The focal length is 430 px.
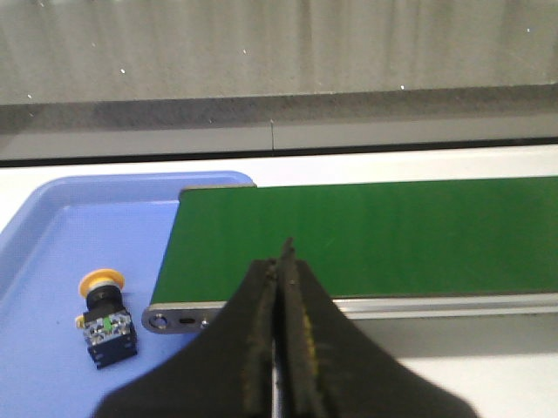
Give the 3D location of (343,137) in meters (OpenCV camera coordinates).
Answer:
(0.091, -0.076, 0.618)

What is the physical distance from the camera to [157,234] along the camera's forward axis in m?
0.482

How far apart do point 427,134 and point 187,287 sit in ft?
1.438

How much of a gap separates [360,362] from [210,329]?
2.8 cm

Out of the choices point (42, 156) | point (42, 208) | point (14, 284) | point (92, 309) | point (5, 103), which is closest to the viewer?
point (92, 309)

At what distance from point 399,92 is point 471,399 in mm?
383

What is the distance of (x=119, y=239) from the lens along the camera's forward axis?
478 mm

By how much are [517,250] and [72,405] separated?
36.7cm

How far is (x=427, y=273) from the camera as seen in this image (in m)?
0.333

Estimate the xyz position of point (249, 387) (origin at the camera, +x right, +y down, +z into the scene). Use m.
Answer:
(-0.004, 0.028, 0.061)

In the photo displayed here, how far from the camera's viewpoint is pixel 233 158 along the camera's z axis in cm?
63.3

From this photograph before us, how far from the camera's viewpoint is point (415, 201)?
409 mm

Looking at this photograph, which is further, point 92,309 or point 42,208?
point 42,208

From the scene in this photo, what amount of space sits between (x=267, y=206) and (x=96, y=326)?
6.94 inches

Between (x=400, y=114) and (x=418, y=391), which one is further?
(x=400, y=114)

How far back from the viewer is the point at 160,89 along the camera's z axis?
601mm

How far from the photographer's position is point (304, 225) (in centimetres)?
38.5

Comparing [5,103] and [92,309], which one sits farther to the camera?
[5,103]

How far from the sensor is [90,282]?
38.4 centimetres

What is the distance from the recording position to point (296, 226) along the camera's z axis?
1.261 ft

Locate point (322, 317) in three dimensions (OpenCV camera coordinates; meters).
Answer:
(0.008, 0.025, 0.084)

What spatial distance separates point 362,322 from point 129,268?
23.7 centimetres

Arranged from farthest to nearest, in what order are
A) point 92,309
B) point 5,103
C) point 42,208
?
1. point 5,103
2. point 42,208
3. point 92,309
